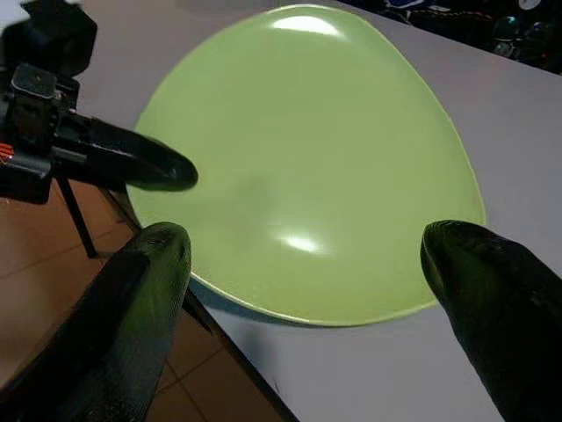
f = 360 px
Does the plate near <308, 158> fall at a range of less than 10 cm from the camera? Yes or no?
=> No.
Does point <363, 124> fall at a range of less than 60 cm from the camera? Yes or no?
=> Yes.
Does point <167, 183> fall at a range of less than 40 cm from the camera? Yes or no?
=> Yes.
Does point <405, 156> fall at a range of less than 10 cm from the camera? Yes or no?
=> No.
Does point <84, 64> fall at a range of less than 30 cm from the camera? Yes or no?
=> Yes.
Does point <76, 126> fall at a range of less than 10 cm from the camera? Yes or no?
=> No.
